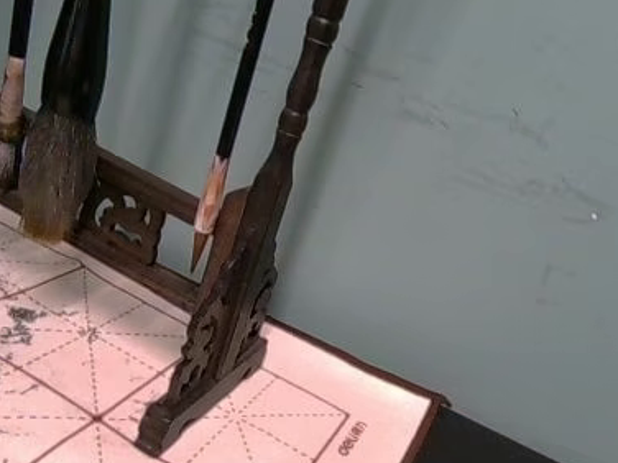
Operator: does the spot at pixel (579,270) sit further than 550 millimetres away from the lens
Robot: No.
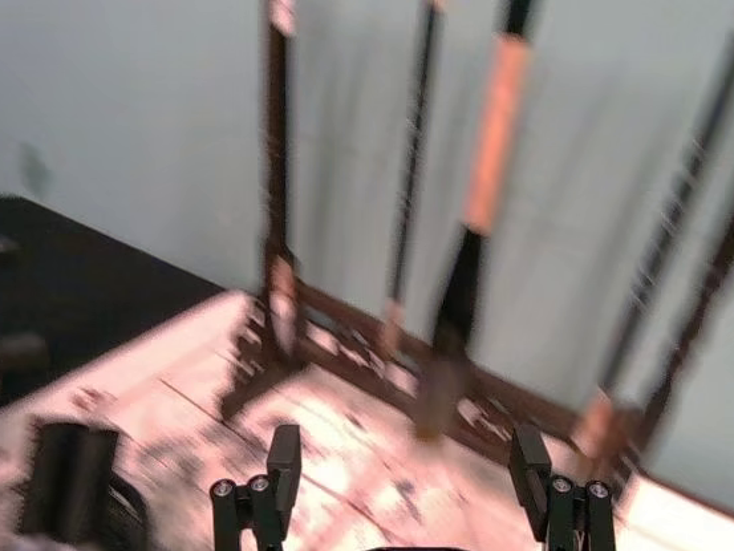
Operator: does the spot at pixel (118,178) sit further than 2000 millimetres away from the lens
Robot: No.
